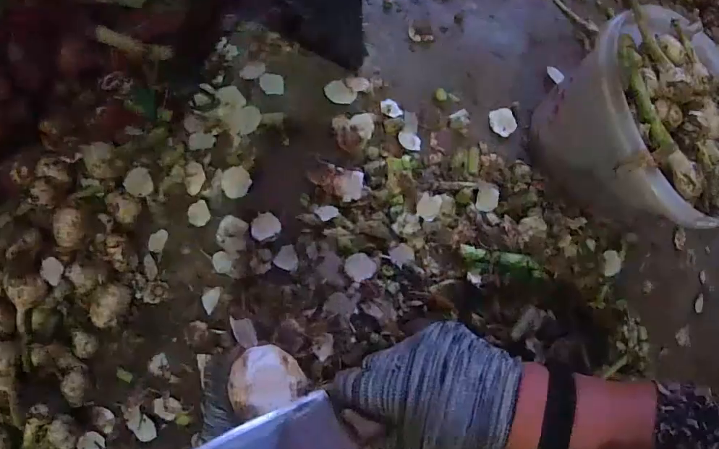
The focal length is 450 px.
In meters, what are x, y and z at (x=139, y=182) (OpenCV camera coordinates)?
(-0.277, -0.064, 0.521)

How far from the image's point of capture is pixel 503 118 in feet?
2.05

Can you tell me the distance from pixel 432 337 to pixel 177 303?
15.47 inches

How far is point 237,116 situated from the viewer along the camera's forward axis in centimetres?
58.4

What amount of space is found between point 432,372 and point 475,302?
0.28 metres

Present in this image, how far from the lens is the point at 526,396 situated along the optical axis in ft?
0.85

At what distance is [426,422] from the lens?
25.3cm

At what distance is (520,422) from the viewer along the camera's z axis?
0.839 ft

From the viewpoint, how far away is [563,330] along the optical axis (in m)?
0.53

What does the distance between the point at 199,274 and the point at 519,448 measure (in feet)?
1.48

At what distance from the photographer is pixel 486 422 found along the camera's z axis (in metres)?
0.25

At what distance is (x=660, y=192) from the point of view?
383 millimetres

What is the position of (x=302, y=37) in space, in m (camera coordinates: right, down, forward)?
(-0.078, -0.281, 0.615)

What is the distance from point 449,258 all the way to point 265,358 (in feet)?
1.05

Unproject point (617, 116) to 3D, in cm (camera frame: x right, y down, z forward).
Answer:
(26.0, -12.1, 38.9)

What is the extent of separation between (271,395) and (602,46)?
18.30 inches

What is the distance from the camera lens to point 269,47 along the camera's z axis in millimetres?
607
